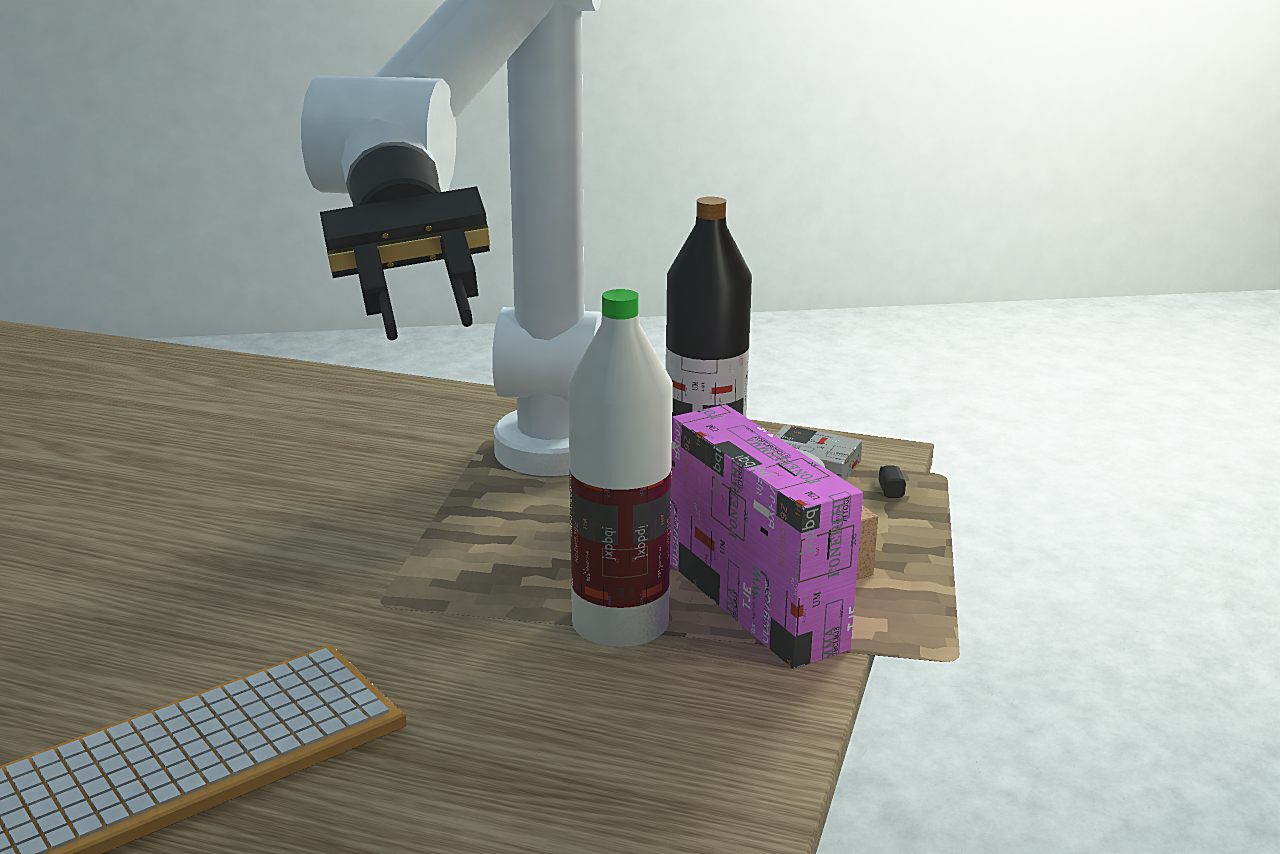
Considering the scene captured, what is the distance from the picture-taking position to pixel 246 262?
3802 mm

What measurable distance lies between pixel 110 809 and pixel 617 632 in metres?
0.433

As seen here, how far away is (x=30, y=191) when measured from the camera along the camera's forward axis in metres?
3.646

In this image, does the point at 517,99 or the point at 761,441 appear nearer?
the point at 761,441

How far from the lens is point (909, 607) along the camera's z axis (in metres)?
1.294

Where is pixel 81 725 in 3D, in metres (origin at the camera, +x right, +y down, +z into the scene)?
(-0.449, 0.240, 1.124)

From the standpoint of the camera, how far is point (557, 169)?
1425mm

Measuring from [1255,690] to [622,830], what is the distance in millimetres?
1710

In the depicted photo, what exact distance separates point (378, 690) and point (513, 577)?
22.7cm

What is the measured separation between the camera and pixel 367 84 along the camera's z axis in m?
1.183

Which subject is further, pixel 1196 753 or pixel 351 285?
pixel 351 285

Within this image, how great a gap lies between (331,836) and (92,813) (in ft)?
0.563

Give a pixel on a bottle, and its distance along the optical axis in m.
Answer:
(620, 481), 1.164 m

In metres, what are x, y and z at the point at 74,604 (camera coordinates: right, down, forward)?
(-0.522, 0.164, 1.291)

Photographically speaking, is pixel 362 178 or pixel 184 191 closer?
pixel 362 178

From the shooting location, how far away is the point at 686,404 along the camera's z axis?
1.464m

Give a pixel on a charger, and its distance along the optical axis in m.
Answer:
[892, 481], 1.486 m

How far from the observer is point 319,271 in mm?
3841

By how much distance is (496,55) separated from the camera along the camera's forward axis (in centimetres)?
127.7
